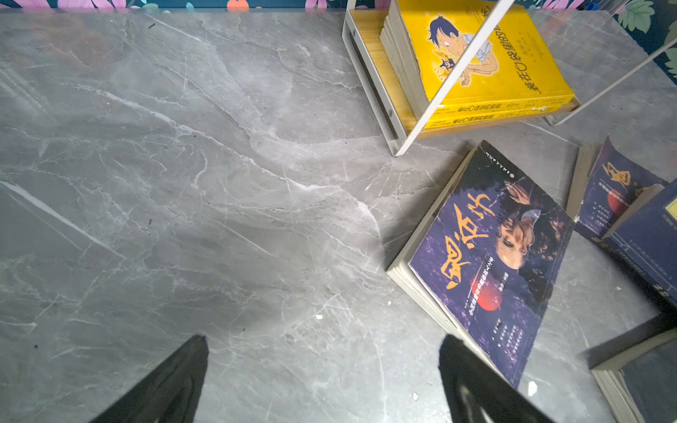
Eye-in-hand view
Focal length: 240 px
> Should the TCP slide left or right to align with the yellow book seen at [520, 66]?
Right.
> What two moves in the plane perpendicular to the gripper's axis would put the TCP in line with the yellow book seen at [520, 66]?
Right: 24.8 cm / up: 11.0 cm.
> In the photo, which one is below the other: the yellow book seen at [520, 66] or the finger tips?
The finger tips.
